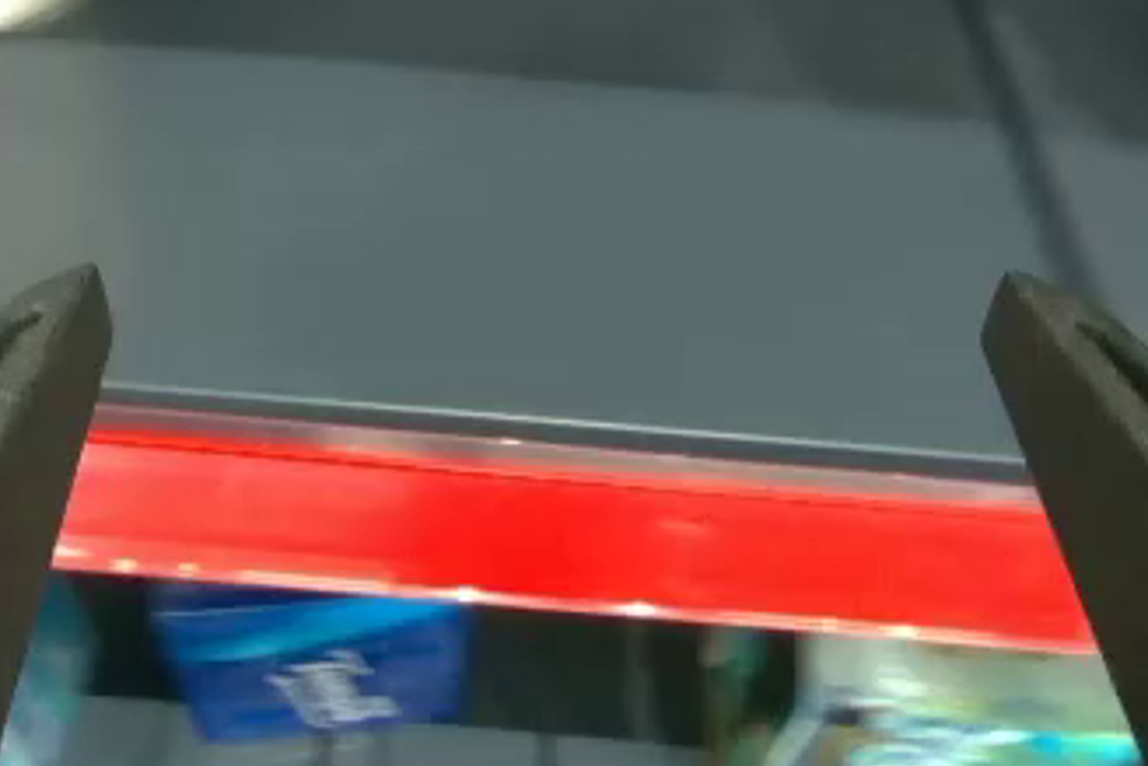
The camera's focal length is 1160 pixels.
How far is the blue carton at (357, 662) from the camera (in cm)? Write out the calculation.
Real size ≈ 15.2 cm
Edges: (169, 662), (467, 662)
Size in the image = 467 - 169 = 298 px
Distance from the camera = focal length × real size / size in the image = 1160 × 15.2 / 298 = 59.2 cm
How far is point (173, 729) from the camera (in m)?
0.655
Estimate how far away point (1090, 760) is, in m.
0.481
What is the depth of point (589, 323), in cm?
30.1
